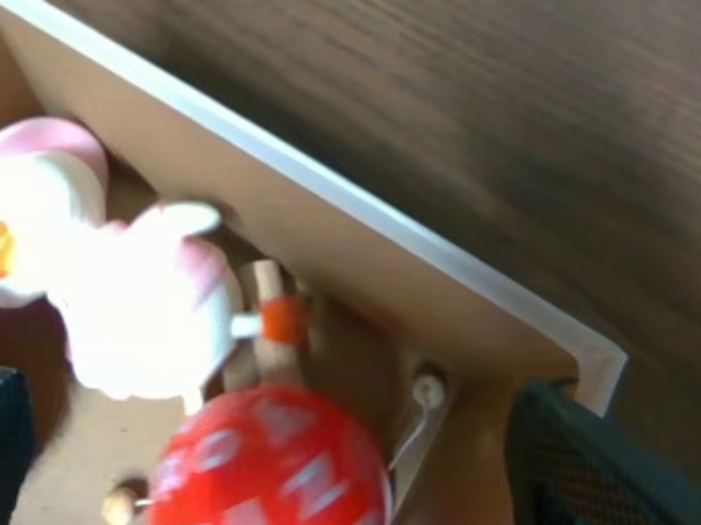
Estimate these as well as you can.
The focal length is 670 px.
Prompt: The red lettered ball within 10 centimeters of the fingers' ends? True or false?
Response: true

